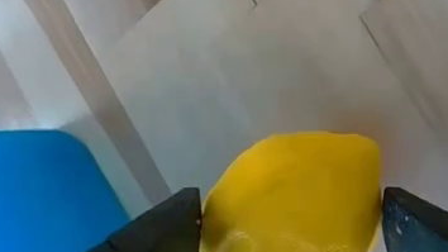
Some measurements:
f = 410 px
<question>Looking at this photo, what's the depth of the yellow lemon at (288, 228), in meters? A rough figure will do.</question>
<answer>approx. 0.09 metres</answer>
